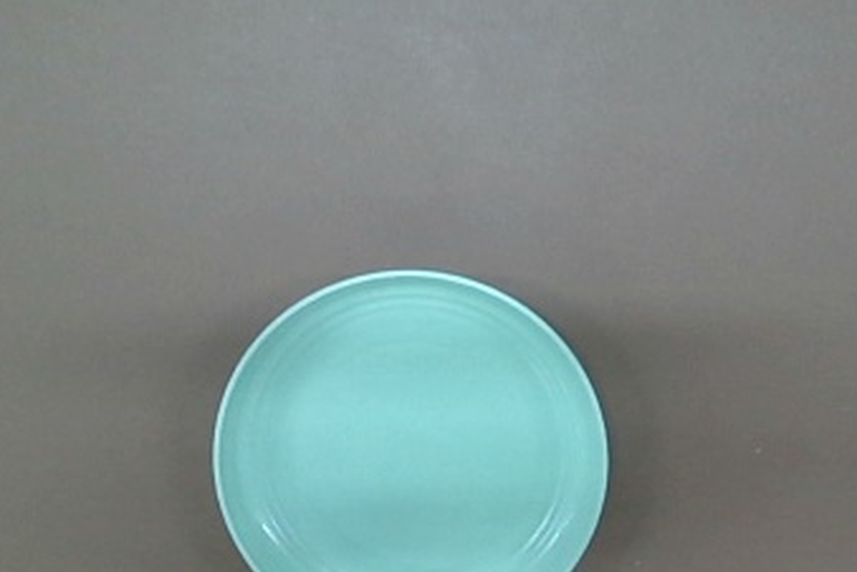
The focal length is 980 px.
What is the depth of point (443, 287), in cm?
47.3
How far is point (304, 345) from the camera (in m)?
0.49
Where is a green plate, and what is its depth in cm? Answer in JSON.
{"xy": [413, 441], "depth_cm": 50.6}
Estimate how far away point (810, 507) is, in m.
0.52
